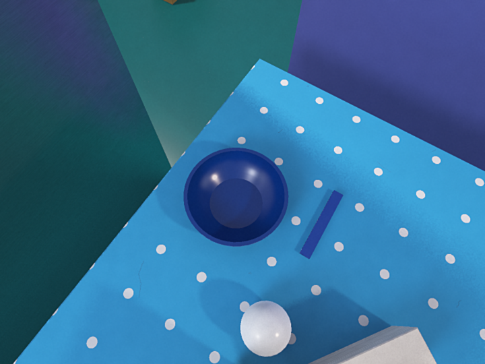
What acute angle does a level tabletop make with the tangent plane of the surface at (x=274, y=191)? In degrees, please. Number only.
47
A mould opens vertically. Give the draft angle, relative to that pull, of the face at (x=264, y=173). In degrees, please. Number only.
41
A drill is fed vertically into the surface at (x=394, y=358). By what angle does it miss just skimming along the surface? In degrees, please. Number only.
90
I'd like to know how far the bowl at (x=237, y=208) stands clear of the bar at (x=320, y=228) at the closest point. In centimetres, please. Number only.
3.5
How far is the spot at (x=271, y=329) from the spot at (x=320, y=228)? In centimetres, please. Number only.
11.3
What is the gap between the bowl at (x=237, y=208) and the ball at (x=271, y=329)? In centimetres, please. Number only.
4.9
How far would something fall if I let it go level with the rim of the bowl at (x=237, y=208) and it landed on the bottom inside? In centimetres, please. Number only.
2.6
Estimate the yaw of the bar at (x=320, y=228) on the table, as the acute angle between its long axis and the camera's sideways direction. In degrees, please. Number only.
58
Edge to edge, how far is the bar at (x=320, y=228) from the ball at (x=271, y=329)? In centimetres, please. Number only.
5.6
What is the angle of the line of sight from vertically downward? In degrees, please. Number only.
23
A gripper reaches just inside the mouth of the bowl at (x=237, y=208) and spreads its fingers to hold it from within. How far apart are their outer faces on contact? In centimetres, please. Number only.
9.4
